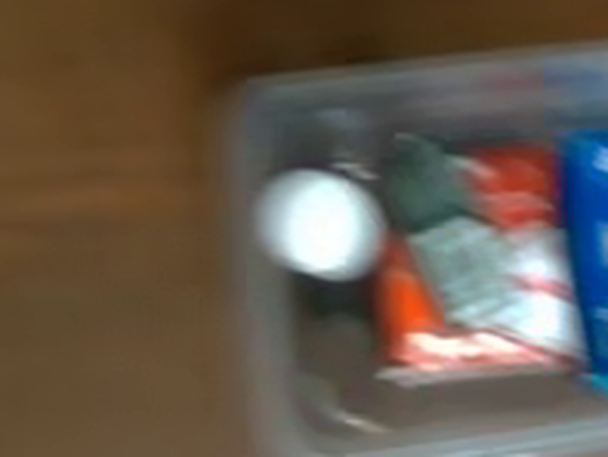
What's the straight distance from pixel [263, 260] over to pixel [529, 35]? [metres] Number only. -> 0.186
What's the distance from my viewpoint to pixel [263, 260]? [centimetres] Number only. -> 32.3
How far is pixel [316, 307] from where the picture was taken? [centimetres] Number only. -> 41.6
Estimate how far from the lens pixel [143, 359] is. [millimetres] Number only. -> 416
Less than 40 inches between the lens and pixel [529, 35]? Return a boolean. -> true
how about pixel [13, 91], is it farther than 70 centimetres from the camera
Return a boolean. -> false
